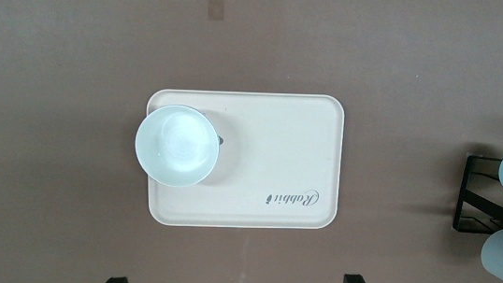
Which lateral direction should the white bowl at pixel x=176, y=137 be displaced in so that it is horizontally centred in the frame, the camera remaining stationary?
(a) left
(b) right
(b) right
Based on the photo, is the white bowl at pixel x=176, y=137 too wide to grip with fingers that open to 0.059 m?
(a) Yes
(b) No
(a) Yes
